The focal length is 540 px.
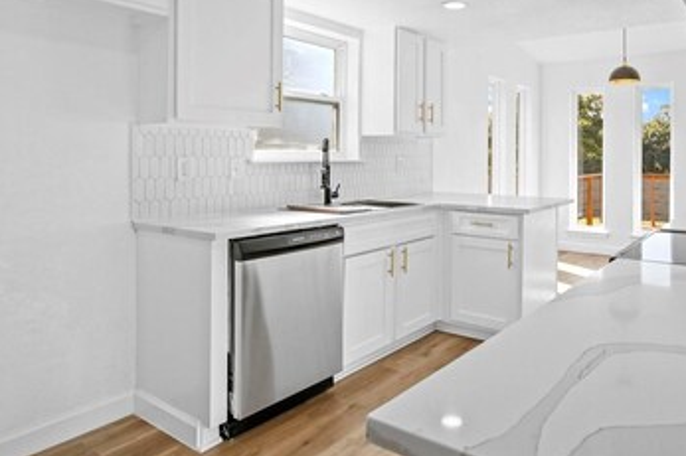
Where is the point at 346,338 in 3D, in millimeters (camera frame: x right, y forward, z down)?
(51, 3020, 575)

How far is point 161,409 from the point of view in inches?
106

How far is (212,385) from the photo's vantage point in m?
2.44

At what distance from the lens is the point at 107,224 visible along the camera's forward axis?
269 cm

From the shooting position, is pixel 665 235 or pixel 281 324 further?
pixel 281 324

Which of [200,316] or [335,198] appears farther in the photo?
[335,198]

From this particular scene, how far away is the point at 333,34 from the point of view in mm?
3457

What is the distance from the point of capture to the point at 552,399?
65 centimetres

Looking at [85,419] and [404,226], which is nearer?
[85,419]

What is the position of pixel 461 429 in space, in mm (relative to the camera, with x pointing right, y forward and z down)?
(135, 606, 217)

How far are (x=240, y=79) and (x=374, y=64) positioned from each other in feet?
4.06

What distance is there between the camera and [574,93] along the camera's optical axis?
6.01m

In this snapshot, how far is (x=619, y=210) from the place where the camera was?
5.81 meters

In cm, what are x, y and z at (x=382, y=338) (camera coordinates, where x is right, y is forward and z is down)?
(26, 325, 63)

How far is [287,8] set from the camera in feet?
10.3

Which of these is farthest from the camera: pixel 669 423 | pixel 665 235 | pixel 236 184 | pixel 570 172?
pixel 570 172

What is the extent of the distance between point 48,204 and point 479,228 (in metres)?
2.31

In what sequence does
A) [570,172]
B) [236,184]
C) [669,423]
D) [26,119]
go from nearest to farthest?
[669,423] < [26,119] < [236,184] < [570,172]

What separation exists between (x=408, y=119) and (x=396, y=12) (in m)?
0.76

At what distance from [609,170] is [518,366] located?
5.92 m

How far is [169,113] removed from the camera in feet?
8.29

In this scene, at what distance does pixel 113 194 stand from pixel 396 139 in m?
2.10

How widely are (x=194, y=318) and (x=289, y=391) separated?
56 cm
